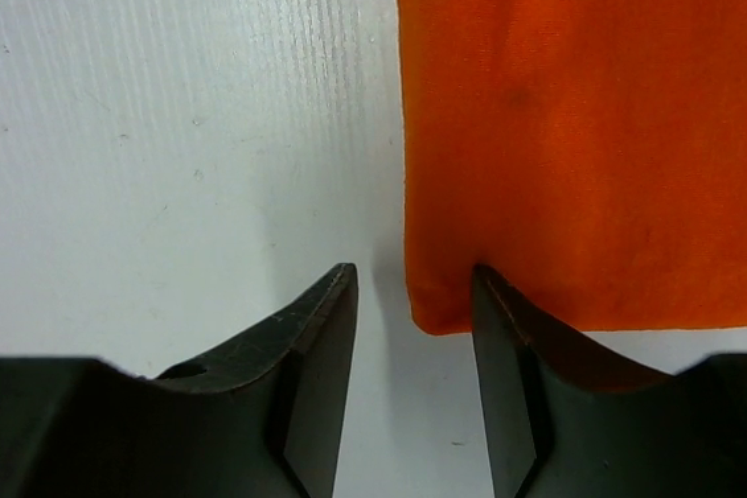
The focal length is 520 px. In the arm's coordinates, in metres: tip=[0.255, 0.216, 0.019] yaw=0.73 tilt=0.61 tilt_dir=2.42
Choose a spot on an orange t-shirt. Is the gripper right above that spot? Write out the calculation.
Orange t-shirt: pixel (615, 86)
Going straight down, the gripper lands at: (413, 267)
Gap right in the image ≈ 0.054 m
Gap up in the image ≈ 0.052 m
Image right, in the arm's axes = (cos(yaw), sin(yaw)) = (cos(0.73), sin(0.73)) = (0.745, 0.667)
Image up, in the arm's axes = (-sin(yaw), cos(yaw)) = (-0.667, 0.745)
Move = gap right · image right + gap up · image up = 0.054 · (0.745, 0.667) + 0.052 · (-0.667, 0.745) = (0.006, 0.075) m
Goal = tip + move = (0.255, 0.216) + (0.006, 0.075) = (0.261, 0.291) m
Distance to move = √(0.006² + 0.075²) = 0.075 m
Lined up (within 0.02 m)? 0.075 ≥ 0.02, so no
